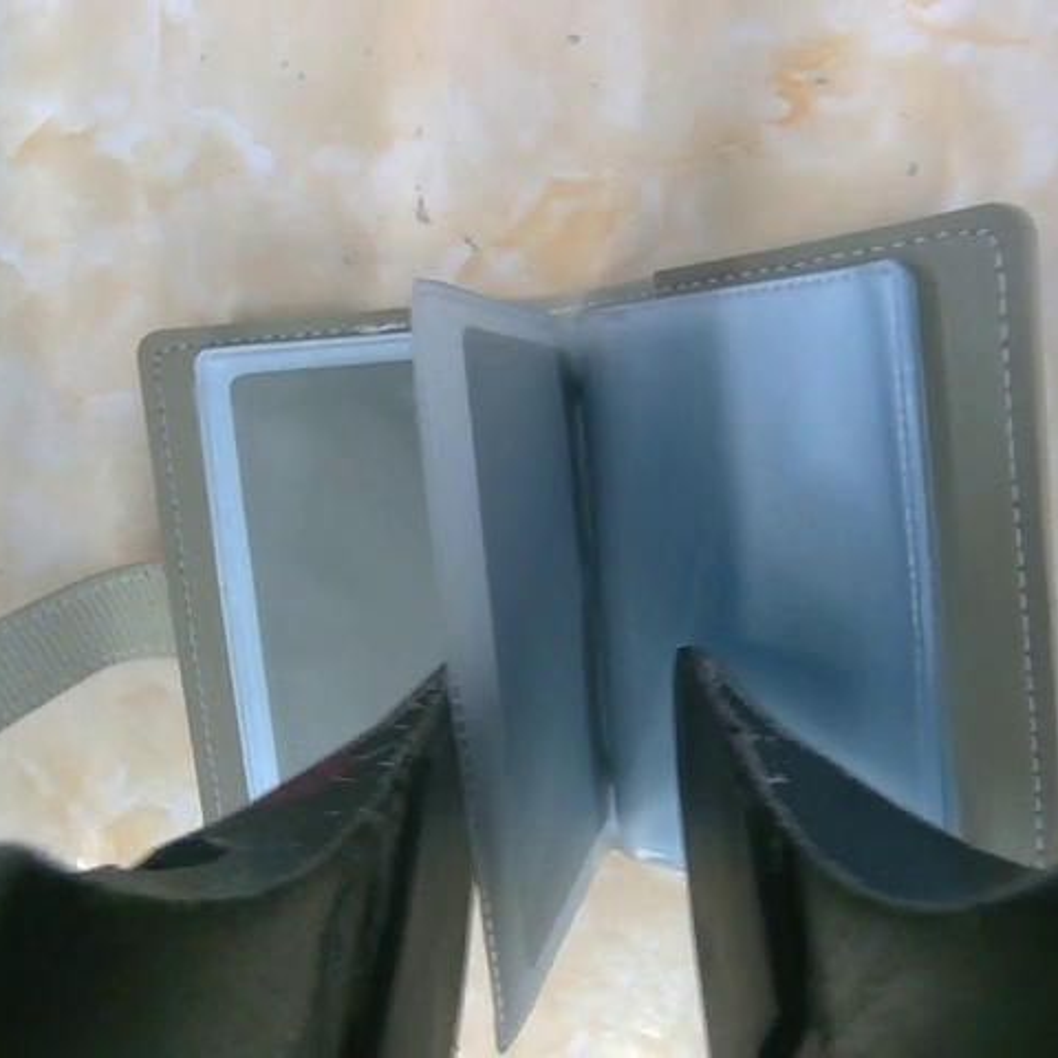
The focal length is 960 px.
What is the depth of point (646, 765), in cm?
17.2
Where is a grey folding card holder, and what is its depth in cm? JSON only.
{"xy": [525, 494], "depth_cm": 14.2}
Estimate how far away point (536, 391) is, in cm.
15.1
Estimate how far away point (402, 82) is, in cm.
17.5
